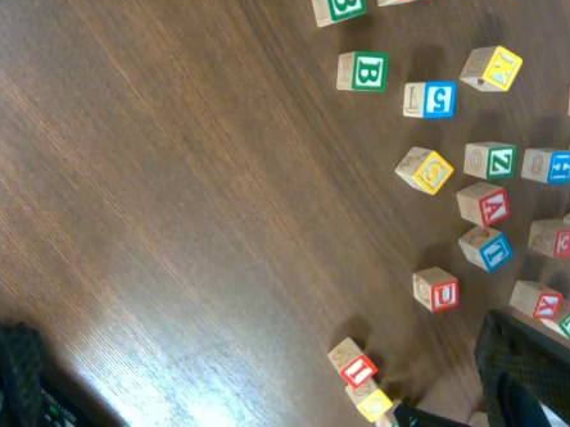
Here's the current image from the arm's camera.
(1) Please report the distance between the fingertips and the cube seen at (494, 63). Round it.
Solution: roughly 37cm
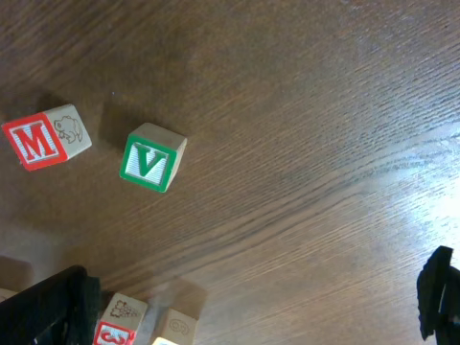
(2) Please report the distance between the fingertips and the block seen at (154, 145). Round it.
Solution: roughly 11cm
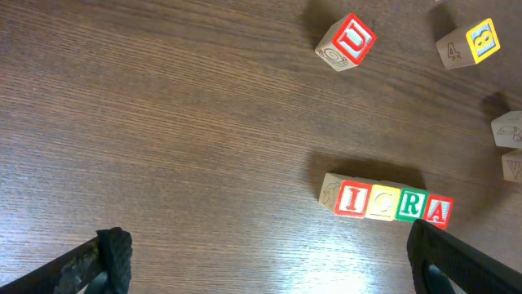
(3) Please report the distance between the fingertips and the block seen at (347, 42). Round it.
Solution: roughly 18cm
